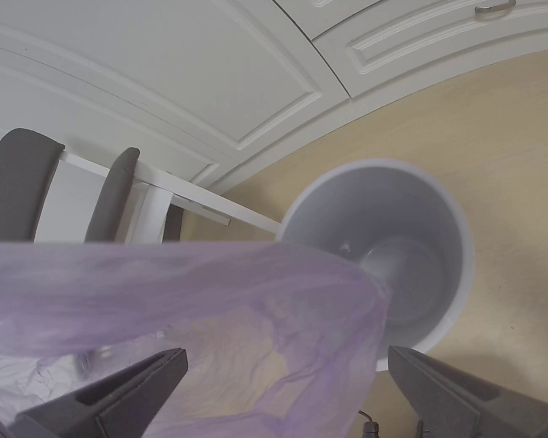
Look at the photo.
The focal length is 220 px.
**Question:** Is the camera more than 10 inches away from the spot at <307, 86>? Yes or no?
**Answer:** Yes

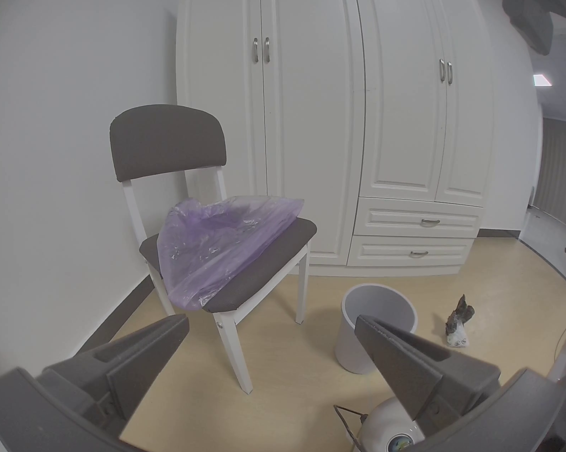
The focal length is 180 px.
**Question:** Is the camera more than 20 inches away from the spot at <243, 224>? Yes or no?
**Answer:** No

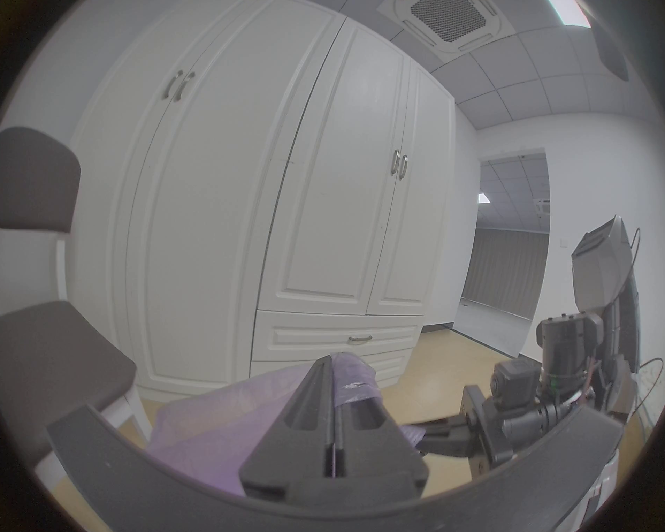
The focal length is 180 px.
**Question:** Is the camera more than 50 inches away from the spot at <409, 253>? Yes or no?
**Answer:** No

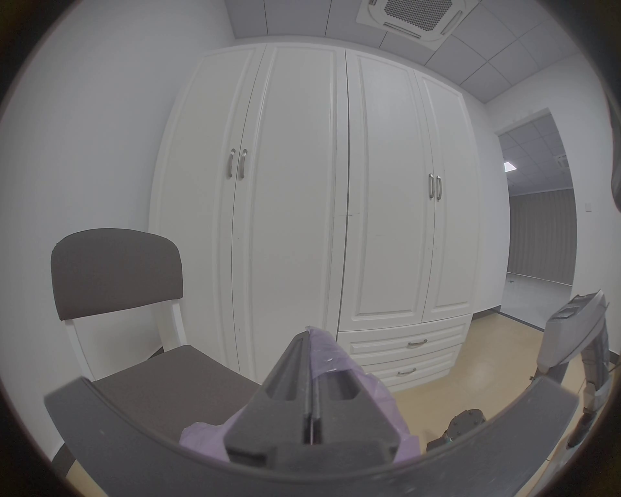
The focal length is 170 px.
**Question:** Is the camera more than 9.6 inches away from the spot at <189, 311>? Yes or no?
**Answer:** Yes

